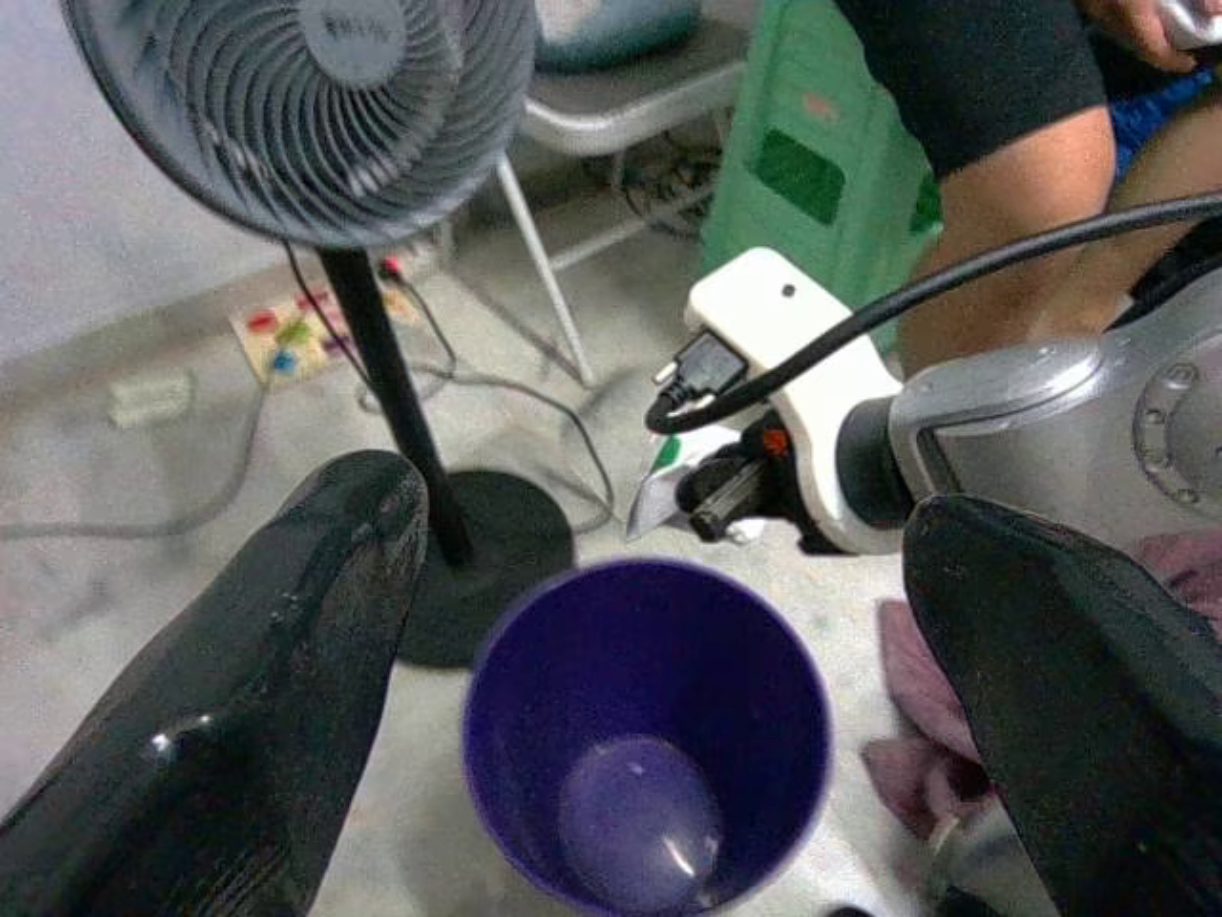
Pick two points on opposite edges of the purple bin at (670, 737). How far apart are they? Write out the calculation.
Real size ≈ 26.1 cm
Opposite edges: (463, 737), (831, 737)
Size in pixels = 831 − 463 = 368 px
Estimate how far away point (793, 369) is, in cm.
23.2
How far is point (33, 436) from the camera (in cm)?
107.0
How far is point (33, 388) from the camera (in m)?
1.106
